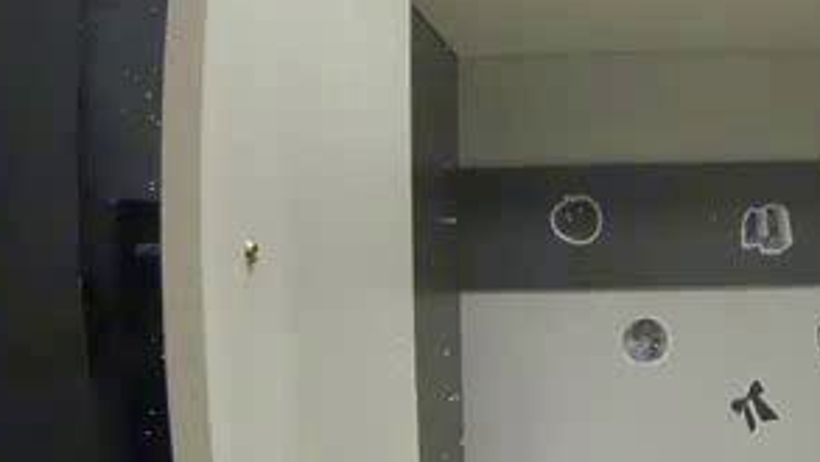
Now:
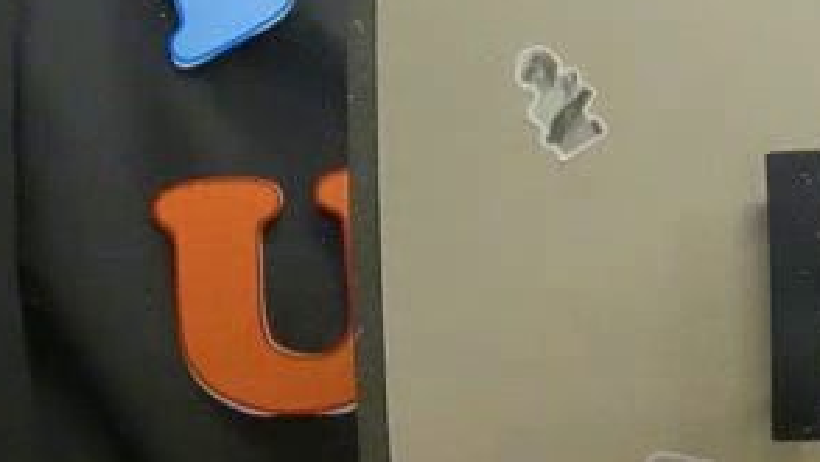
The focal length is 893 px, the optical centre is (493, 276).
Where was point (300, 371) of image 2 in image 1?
hidden
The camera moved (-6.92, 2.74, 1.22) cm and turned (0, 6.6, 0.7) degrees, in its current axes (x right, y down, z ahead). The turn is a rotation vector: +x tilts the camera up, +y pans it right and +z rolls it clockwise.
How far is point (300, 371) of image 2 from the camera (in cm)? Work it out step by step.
Same point in image 1: hidden, so can't triangulate
Estimated depth ≈ 108.4 cm
